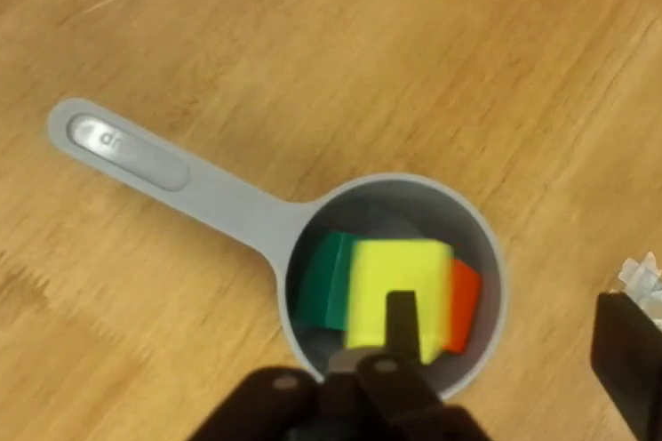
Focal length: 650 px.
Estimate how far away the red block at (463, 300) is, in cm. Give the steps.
Actual span: about 3.5 cm
Edges: (458, 353), (467, 264)
Span in pixels = sqrt((467 - 458)^2 + (353 - 264)^2) = 89 px
Depth = focal length * actual span / span in pixels = 650 * 3.5 / 89 = 25.6 cm
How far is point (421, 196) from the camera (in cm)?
25.2
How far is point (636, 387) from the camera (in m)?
0.142
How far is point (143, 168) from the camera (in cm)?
21.3
